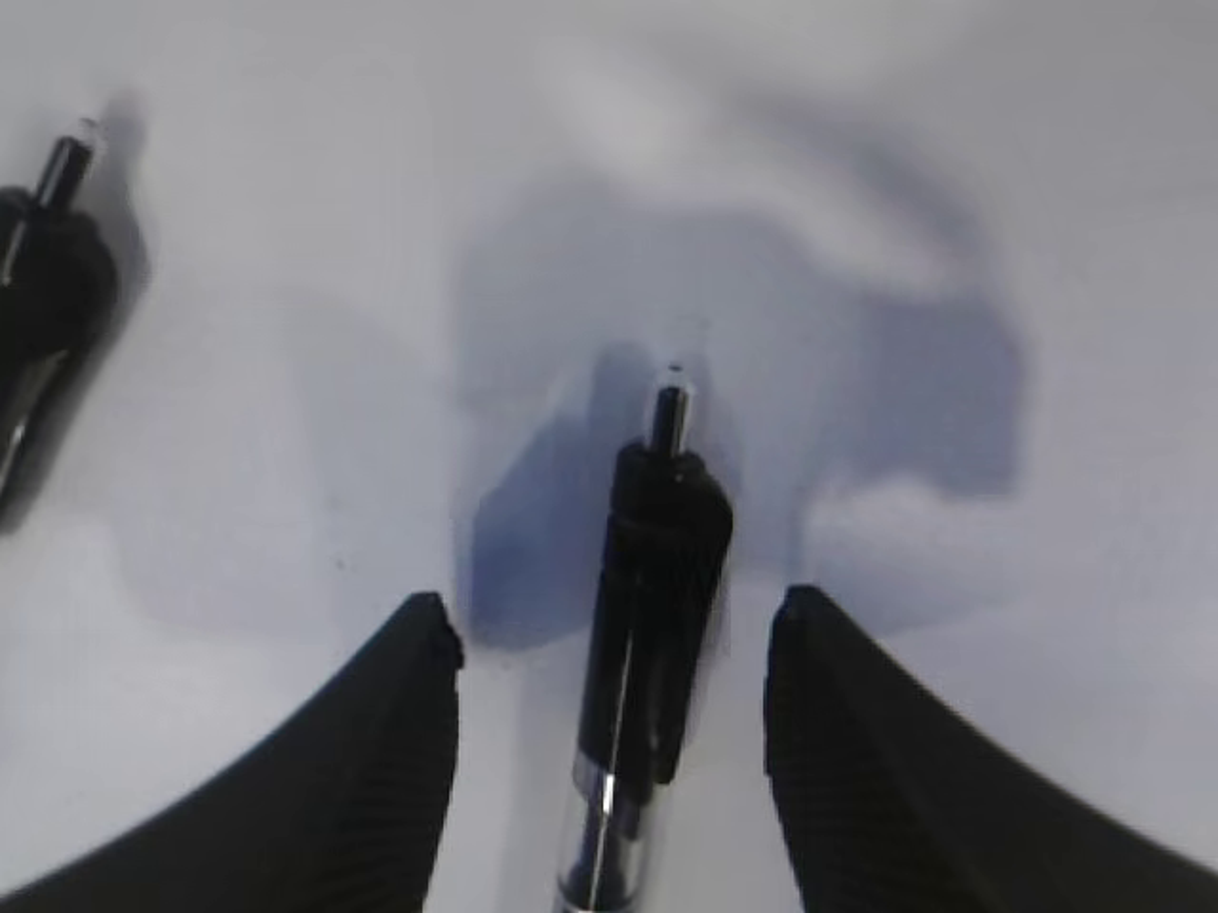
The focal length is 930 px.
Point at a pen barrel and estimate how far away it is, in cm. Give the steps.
Location: (648, 630)
Opposite edges: (590, 635), (703, 650)
Apparent size = √((703 − 590)² + (650 − 635)²) = 114 px
True size ≈ 1.5 cm
Distance = focal length × true size ÷ apparent size = 930 × 1.5 ÷ 114 = 12.2 cm
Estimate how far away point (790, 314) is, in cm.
11.7
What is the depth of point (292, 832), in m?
0.068
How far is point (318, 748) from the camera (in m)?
0.080
